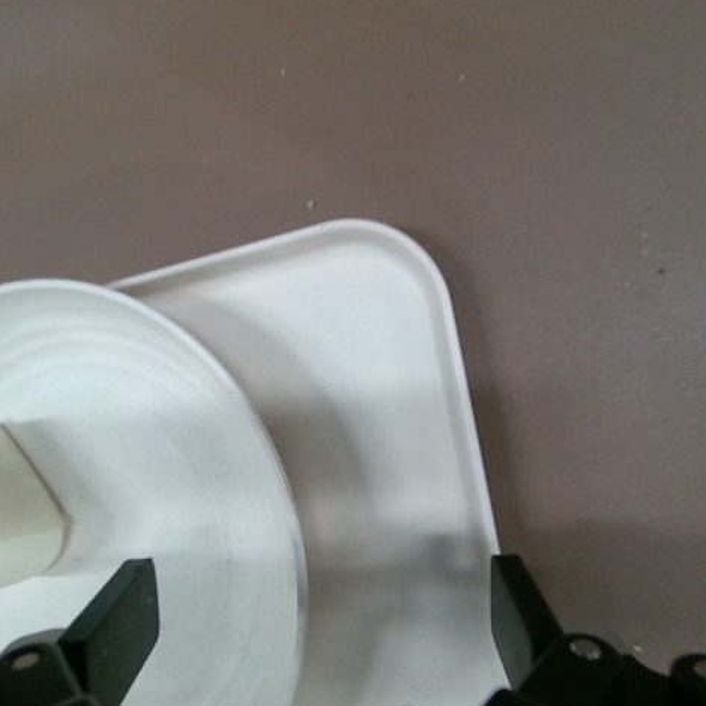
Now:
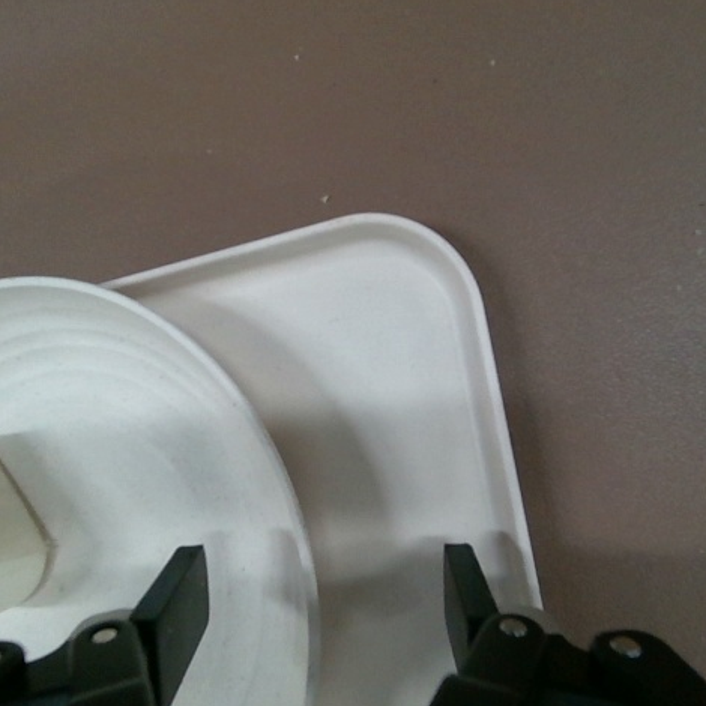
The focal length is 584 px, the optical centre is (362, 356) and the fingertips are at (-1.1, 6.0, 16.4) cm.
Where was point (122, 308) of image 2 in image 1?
[126, 307]
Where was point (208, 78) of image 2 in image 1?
[200, 91]
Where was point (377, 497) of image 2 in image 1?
[360, 474]
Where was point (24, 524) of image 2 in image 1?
[44, 502]
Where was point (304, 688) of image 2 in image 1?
[293, 648]
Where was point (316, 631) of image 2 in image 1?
[304, 597]
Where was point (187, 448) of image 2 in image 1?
[188, 432]
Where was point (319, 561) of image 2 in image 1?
[308, 532]
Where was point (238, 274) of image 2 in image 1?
[232, 274]
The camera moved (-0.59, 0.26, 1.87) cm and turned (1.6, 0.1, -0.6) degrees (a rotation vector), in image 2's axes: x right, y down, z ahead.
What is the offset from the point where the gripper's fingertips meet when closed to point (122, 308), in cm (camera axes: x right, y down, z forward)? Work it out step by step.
Match in image 1: (126, 307)
Lens distortion: small
With the camera's turn undone = (126, 307) rotated by (-1.6, -0.1, 0.6) degrees = (126, 321)
Disparity in y = 321 - 308 = 13 px
Pixels from centre = 321 - 356 = -35 px
Depth = (focal length × move down - pixels from centre × move ahead) / disparity = (584 × 0.26 - (-35) × 1.87) / 13 = (151.84 - (-65.45)) / 13 = 217.29 / 13 = 16.7 cm
Right of the camera = (x - centre x) × depth / focal length = (122 - 362) × 16.7 / 584 = -6.9 cm
Down from the camera = (y - centre y) × depth / focal length = (308 - 356) × 16.7 / 584 = -1.4 cm
From the fingertips = (right, down, depth) - fingertips = (-6.9, -1.4, 16.7) - (-1.1, 6.0, 16.4) = (-5.8, -7.4, 0.3) cm
Between the fingers? no
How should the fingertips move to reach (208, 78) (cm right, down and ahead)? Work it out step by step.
Match in image 1: (200, 91)
Lens distortion: small
With the camera's turn undone = (200, 91) rotated by (-1.6, -0.1, 0.6) degrees = (204, 109)
Disparity in y = 109 - 78 = 31 px
Pixels from centre = 109 - 356 = -247 px
Depth = (focal length × move down - pixels from centre × move ahead) / disparity = (584 × 0.26 - (-247) × 1.87) / 31 = (151.84 - (-461.89)) / 31 = 613.73 / 31 = 19.8 cm
Right of the camera = (x - centre x) × depth / focal length = (208 - 362) × 19.8 / 584 = -5.2 cm
Down from the camera = (y - centre y) × depth / focal length = (78 - 356) × 19.8 / 584 = -9.4 cm
From the fingertips = (right, down, depth) - fingertips = (-5.2, -9.4, 19.8) - (-1.1, 6.0, 16.4) = (-4.1, -15.4, 3.4) cm
Between the fingers? no
